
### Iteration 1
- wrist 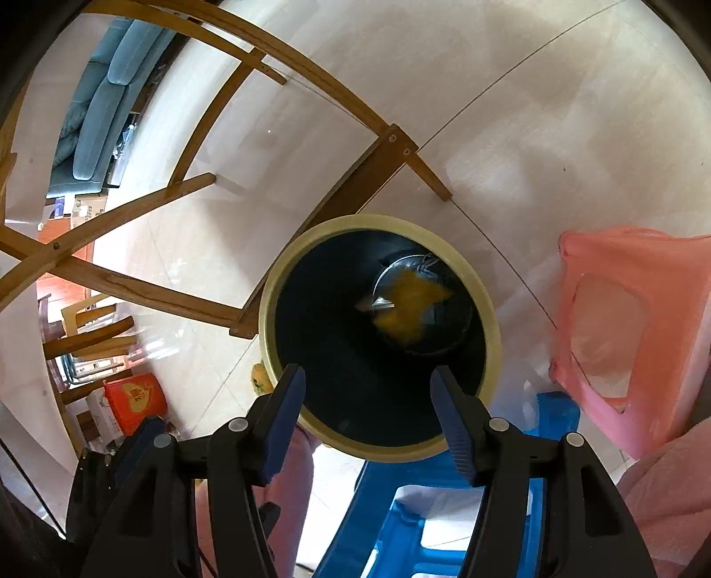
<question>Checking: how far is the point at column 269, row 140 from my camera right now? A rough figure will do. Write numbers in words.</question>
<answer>sixty-five centimetres</answer>
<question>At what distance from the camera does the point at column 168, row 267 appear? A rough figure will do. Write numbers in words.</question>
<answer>ninety-two centimetres</answer>
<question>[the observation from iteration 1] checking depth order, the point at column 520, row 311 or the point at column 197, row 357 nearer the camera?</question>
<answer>the point at column 520, row 311</answer>

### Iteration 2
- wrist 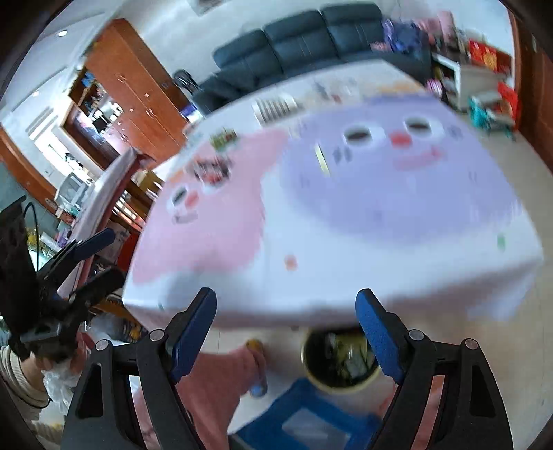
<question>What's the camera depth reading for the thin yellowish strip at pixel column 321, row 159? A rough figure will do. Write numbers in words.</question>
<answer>twenty-nine centimetres</answer>

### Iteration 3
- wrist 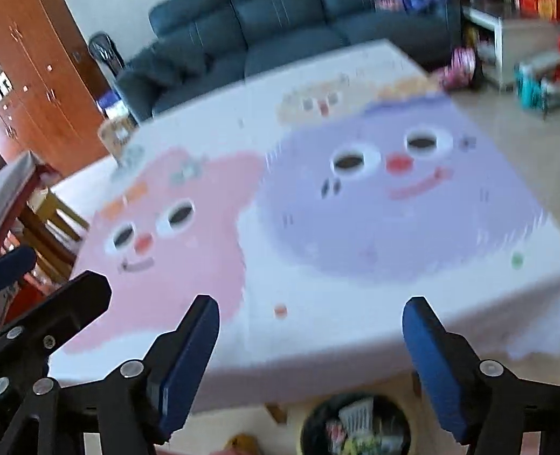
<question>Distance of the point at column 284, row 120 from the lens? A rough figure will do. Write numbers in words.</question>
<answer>fifty-seven centimetres</answer>
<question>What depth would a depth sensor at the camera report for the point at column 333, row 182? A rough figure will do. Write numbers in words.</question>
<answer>forty-two centimetres</answer>
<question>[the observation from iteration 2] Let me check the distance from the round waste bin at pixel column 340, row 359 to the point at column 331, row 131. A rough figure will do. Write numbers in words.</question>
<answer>seventy centimetres</answer>
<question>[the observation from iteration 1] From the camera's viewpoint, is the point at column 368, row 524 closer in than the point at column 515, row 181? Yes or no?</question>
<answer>yes</answer>
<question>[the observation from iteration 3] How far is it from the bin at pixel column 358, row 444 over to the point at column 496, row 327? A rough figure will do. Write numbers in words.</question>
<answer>fifty-nine centimetres</answer>
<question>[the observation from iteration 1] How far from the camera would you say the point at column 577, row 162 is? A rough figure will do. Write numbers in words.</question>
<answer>thirty-six centimetres</answer>
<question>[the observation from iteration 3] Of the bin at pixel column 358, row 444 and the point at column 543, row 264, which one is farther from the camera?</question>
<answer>the bin at pixel column 358, row 444</answer>
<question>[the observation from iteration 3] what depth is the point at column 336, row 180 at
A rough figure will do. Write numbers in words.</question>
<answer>forty-two centimetres</answer>
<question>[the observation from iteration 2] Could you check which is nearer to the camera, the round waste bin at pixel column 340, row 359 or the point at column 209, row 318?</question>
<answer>the point at column 209, row 318</answer>
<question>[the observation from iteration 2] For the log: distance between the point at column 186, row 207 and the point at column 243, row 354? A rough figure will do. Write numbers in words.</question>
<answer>fifty-five centimetres</answer>
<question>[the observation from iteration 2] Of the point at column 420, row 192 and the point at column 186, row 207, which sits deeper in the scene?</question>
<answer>the point at column 186, row 207</answer>
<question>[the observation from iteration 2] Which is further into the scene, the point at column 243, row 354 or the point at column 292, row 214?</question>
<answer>the point at column 243, row 354</answer>
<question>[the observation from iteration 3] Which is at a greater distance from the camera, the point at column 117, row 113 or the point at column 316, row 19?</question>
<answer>the point at column 117, row 113</answer>
